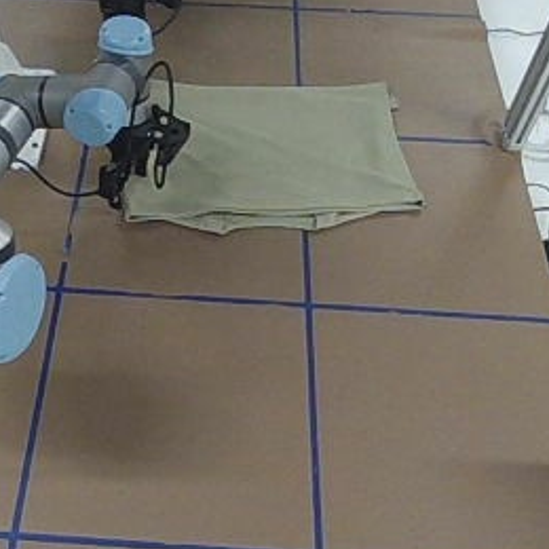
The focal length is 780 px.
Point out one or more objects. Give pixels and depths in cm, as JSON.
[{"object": "olive green long-sleeve shirt", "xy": [254, 155], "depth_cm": 142.5}]
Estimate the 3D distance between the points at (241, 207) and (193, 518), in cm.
56.2
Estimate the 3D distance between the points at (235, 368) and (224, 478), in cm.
17.6
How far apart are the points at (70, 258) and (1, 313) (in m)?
0.525
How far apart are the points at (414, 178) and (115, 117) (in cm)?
62.3
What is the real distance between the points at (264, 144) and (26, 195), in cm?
44.6
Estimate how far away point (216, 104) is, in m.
1.484
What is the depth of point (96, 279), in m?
1.263
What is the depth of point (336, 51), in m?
1.618
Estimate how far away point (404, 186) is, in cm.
136.6
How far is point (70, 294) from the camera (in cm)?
124.9
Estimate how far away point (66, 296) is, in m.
1.247
